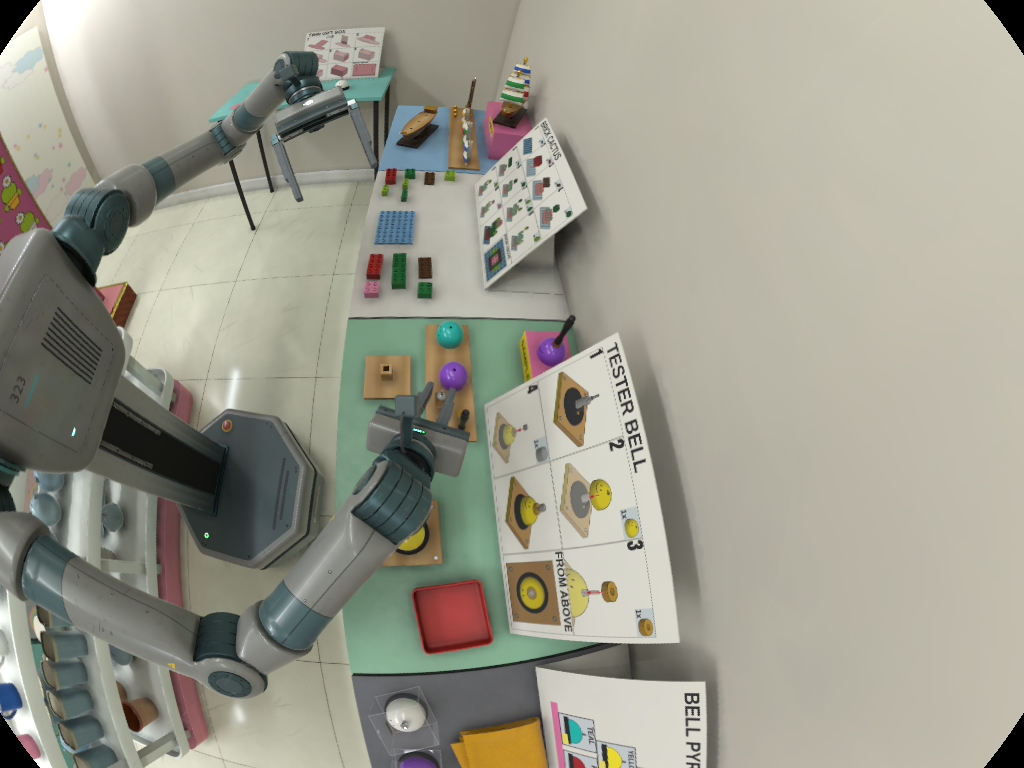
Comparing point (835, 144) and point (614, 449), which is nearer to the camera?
point (835, 144)

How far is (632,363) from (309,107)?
2.345ft

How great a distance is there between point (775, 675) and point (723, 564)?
0.166 meters

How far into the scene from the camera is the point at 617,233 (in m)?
0.620

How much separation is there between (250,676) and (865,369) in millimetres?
710

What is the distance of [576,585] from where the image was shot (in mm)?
456

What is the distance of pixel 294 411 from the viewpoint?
1377 mm

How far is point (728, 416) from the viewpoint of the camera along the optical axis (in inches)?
15.14

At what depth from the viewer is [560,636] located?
0.450 m

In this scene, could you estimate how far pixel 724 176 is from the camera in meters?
0.350

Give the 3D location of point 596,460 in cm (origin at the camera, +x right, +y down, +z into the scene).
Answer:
(11.5, 10.4, 48.3)

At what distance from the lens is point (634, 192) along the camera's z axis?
0.550 metres

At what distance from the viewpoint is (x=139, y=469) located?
550 millimetres

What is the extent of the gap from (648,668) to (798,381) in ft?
1.779

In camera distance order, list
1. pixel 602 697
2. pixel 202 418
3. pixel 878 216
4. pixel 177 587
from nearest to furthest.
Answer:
pixel 878 216
pixel 602 697
pixel 177 587
pixel 202 418

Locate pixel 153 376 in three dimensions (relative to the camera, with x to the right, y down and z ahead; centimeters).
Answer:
(-143.6, -3.0, 96.9)

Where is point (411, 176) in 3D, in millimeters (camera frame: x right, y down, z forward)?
(-298, -615, 941)

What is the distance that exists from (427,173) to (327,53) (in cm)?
125.1

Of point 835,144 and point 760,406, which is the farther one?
point 760,406

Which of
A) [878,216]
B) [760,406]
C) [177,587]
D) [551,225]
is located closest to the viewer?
[878,216]

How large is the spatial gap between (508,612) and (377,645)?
0.230m

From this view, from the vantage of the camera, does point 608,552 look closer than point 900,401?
No

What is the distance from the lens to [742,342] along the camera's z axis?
0.360 meters
